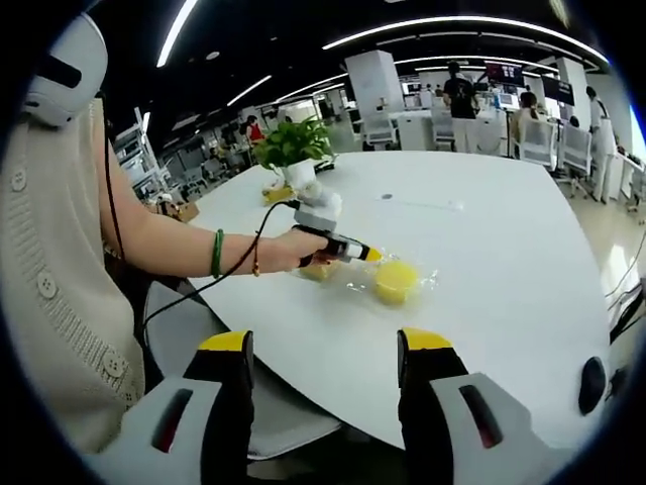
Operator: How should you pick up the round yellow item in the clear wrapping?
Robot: Open your jaws around its round body and close them gently, rather than pulling on the loose wrapping.
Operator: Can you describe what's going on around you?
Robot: A person in a pale buttoned knit top is at a large white table, holding a yellow-tipped handheld device next to a round yellow item in clear wrapping. A leafy plant stands further back on the table. Behind it is an open office with a dark ceiling, bright strip lights and several people among desks and chairs.
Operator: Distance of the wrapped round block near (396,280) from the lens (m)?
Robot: 0.350 m
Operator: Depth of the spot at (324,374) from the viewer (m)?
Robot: 0.283 m
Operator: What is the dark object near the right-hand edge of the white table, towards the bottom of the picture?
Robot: A black computer mouse
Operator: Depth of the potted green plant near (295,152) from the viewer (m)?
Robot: 0.862 m
